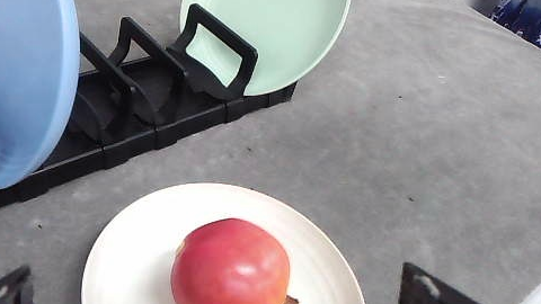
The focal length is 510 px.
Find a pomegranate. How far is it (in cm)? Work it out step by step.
Location: (230, 270)
Edge pixels: (174, 295), (289, 262)
Apparent size = √((289 - 174)² + (295 - 262)²) = 120 px
True size ≈ 7.8 cm
Depth = focal length × true size / apparent size = 510 × 7.8 / 120 = 33.1 cm
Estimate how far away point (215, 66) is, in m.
0.571
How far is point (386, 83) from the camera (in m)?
0.677
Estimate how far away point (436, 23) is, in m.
0.856
